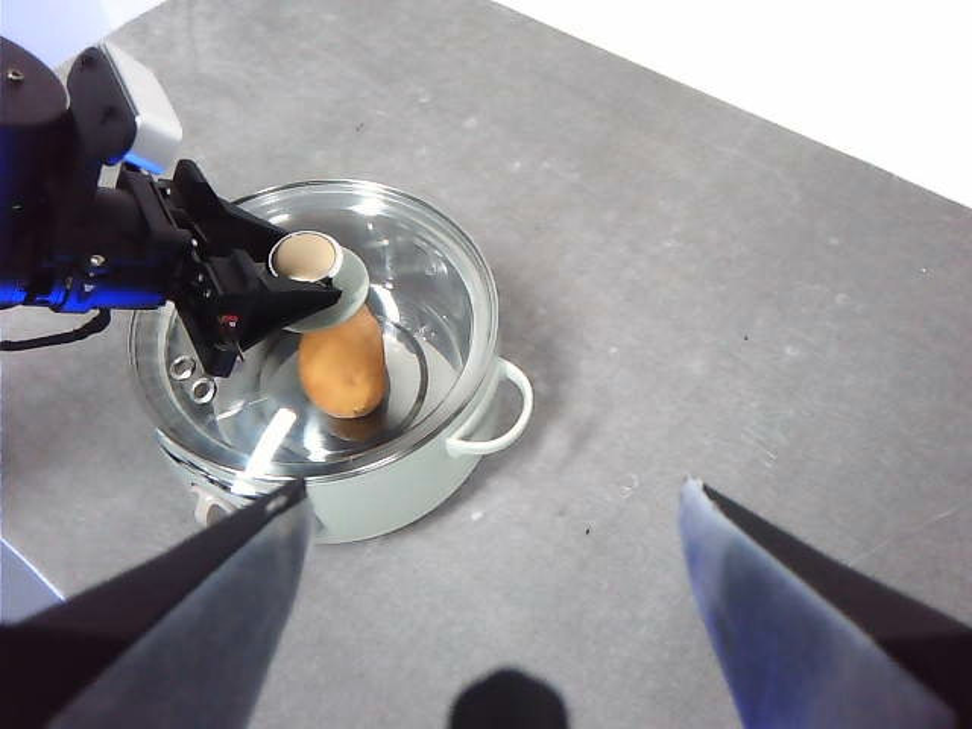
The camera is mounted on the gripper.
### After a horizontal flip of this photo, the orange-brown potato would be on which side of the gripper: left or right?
right

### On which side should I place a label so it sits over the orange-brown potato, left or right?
left

